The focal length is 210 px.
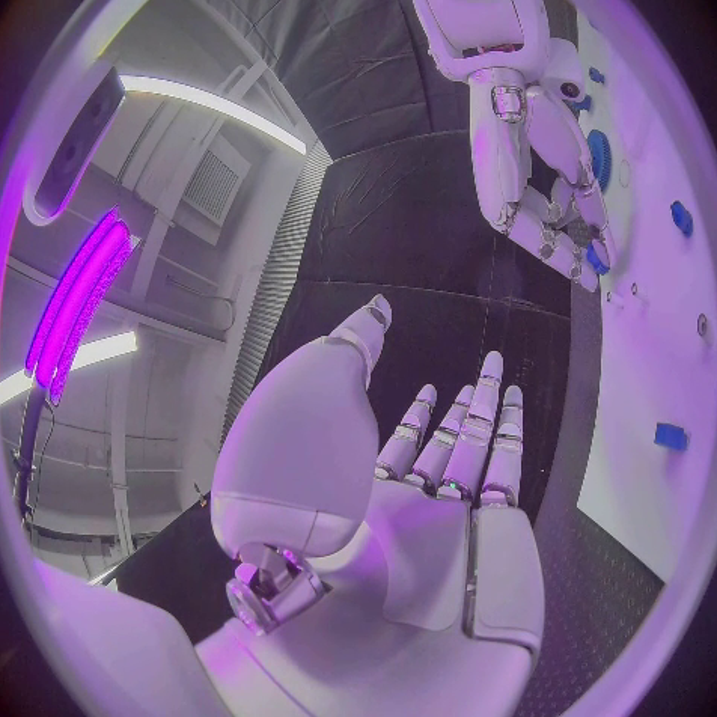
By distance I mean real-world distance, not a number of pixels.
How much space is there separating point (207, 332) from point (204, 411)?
597 millimetres

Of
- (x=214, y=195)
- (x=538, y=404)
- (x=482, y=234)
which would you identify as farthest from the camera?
(x=214, y=195)

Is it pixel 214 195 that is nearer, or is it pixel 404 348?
pixel 404 348

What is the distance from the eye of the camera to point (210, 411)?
62.86 inches

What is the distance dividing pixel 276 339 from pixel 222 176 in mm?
1520

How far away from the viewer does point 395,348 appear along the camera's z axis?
0.69 metres

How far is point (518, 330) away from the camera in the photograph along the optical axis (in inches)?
18.96

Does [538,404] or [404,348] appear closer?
[538,404]

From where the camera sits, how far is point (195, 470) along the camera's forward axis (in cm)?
136.8

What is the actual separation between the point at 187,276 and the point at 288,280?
1049mm

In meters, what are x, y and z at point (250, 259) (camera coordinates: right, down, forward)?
(-0.997, -0.730, 1.649)

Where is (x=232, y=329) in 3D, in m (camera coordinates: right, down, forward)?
(-1.118, -0.209, 1.606)

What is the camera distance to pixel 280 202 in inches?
63.07

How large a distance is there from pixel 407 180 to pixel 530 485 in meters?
1.05

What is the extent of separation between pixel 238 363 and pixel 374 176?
1420 millimetres

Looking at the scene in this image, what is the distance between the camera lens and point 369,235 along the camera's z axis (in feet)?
2.79

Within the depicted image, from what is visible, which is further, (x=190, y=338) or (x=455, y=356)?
(x=190, y=338)

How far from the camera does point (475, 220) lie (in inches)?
23.58

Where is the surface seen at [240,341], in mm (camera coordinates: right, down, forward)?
(-985, -116, 1530)

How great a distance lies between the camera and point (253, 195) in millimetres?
1613

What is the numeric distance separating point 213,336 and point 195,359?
24.5 cm

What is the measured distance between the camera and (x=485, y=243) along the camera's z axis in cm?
57.0

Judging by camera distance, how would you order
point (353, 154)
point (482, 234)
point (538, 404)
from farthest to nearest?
point (353, 154) → point (482, 234) → point (538, 404)
